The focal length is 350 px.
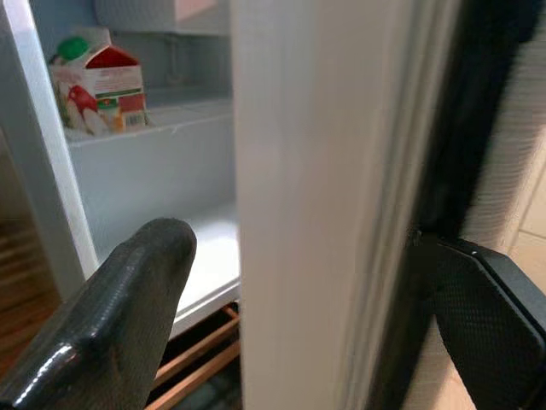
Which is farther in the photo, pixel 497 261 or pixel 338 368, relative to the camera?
pixel 338 368

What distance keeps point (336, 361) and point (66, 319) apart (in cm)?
10.1

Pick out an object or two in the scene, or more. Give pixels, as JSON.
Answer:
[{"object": "white shelf", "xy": [154, 127]}, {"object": "milk carton", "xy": [90, 81]}]

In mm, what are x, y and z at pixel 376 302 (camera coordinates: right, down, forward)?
(32, 32, 110)

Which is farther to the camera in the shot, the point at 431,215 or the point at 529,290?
the point at 431,215

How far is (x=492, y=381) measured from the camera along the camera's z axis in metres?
0.071

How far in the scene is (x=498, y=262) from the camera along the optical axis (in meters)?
0.074

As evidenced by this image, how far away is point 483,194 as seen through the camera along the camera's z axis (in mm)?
92

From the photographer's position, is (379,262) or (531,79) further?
(379,262)

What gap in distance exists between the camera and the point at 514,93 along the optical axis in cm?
8.2

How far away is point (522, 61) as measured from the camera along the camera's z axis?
0.079m

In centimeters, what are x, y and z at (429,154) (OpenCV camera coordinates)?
(4.0, -1.3, 9.0)

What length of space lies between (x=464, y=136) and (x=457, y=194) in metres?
0.016

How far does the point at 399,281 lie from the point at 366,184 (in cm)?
3.2

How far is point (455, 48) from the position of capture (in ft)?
0.260

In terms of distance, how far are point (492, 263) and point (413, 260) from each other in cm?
3.0

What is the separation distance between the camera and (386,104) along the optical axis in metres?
0.087

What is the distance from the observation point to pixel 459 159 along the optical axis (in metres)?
0.089
